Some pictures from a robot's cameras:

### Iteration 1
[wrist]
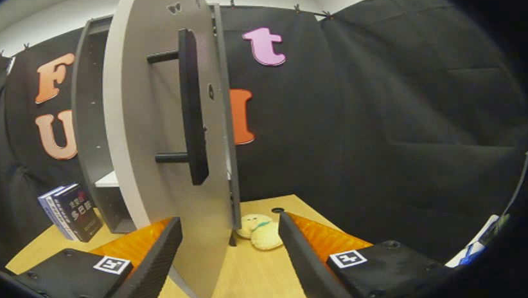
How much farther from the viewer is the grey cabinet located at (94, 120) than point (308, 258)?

363 mm

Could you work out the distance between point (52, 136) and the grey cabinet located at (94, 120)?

640 mm

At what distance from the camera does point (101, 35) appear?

413 mm


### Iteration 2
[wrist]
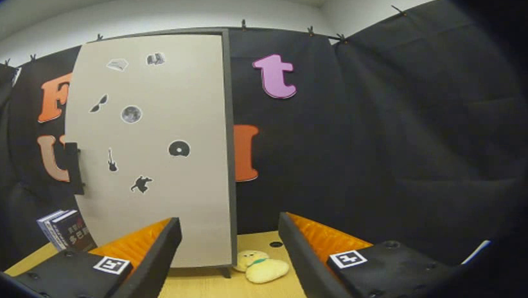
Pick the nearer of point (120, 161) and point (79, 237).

point (120, 161)

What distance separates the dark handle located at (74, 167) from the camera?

344 mm

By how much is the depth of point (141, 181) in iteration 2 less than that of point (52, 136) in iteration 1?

238 mm

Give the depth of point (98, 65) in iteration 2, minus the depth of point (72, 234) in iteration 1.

-92 mm

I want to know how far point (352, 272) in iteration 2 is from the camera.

70 mm

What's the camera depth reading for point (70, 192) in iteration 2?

737 mm

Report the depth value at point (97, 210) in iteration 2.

396 mm

